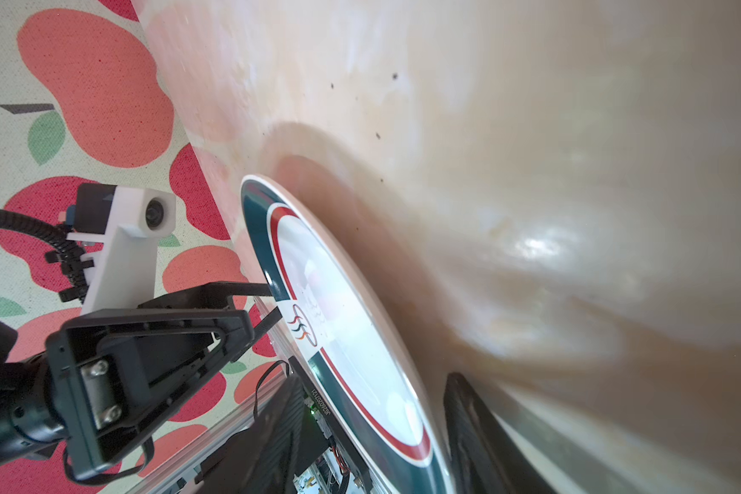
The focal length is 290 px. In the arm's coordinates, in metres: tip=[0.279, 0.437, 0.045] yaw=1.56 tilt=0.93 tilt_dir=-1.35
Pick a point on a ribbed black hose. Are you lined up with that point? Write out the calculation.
Ribbed black hose: at (48, 232)
Going straight down, the gripper lands at: (424, 342)
Gap right in the picture ≈ -0.203 m
Gap up in the picture ≈ -0.016 m, ignoring height (the point only appears above the landing spot because of the viewpoint)
Picture right, in the arm's axes = (cos(yaw), sin(yaw)) = (cos(1.56), sin(1.56)) = (0.011, 1.000)
Picture up, in the arm's axes = (-sin(yaw), cos(yaw)) = (-1.000, 0.011)
Move = gap right · picture right + gap up · picture up = -0.203 · (0.011, 1.000) + (-0.016) · (-1.000, 0.011) = (0.014, -0.203) m
New position = tip + move = (0.279, 0.437) + (0.014, -0.203) = (0.293, 0.234) m
Distance to move = √(0.014² + (-0.203)²) = 0.203 m
Lined up (within 0.02 m)? 0.203 ≥ 0.02, so no
